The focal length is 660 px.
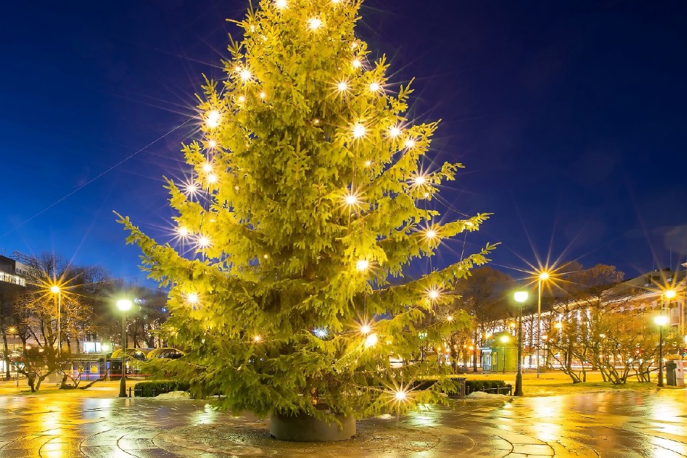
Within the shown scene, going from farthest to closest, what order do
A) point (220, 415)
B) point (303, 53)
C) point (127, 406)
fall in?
point (127, 406) → point (220, 415) → point (303, 53)

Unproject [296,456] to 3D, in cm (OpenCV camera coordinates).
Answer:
(-85, 405, 1186)

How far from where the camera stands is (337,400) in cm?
1338

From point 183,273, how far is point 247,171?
8.11 feet

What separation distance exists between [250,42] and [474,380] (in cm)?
2260

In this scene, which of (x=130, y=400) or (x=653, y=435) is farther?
(x=130, y=400)

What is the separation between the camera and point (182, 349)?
44.9ft

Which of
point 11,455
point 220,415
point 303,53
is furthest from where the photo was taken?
point 220,415

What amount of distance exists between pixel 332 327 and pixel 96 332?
225 ft

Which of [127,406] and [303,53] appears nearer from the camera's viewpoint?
[303,53]

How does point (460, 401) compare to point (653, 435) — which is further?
point (460, 401)

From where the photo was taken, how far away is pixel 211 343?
41.6ft

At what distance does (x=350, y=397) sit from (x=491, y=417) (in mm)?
7286

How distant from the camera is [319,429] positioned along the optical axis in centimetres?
1339

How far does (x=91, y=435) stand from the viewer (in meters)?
14.3

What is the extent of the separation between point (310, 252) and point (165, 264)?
2911 millimetres

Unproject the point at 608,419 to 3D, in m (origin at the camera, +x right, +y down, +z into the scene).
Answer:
(7.36, 5.31, 19.40)

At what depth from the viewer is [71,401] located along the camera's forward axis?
24722 millimetres

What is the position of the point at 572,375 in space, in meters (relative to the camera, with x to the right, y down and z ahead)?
(13.80, 8.87, 41.83)

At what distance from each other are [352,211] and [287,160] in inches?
70.5

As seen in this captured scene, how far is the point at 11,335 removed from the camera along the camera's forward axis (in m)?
75.9

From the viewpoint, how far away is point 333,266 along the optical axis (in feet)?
44.6

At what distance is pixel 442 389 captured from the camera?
14.5m
